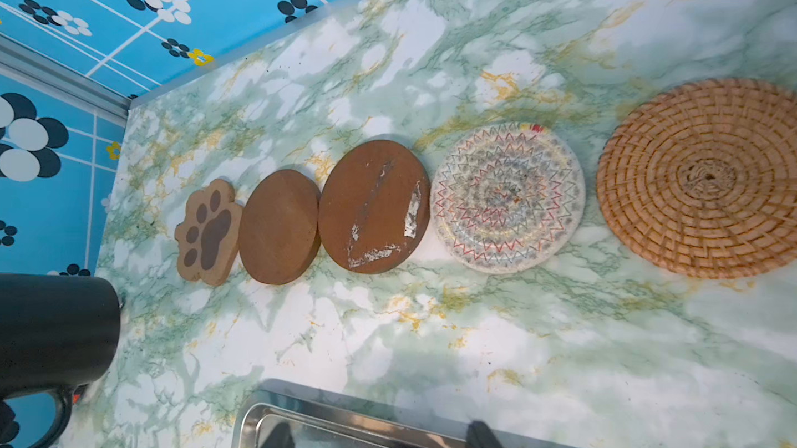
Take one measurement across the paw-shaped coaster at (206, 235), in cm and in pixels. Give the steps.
Actual span ~ 11.0 cm
Opposite edges: (202, 279), (213, 181)
Span in pixels = sqrt((213 - 202)**2 + (279 - 181)**2) = 99 px
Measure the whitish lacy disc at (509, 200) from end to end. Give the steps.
Actual span ~ 10.3 cm
Opposite edges: (470, 135), (545, 259)
Span in pixels = sqrt((545 - 470)**2 + (259 - 135)**2) = 145 px
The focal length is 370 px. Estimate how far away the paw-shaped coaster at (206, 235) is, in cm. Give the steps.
Distance from the camera = focal length * actual span / span in pixels = 370 * 11.0 / 99 = 41.1 cm
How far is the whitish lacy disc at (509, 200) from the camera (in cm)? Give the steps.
Distance from the camera = focal length * actual span / span in pixels = 370 * 10.3 / 145 = 26.3 cm
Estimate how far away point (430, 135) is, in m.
0.311
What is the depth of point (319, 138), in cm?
37.8
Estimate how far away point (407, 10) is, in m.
0.353
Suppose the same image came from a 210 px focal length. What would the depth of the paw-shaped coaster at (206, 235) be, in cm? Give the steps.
Distance from the camera = focal length * actual span / span in pixels = 210 * 11.0 / 99 = 23.3 cm
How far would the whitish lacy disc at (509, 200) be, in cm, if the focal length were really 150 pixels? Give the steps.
Distance from the camera = focal length * actual span / span in pixels = 150 * 10.3 / 145 = 10.7 cm
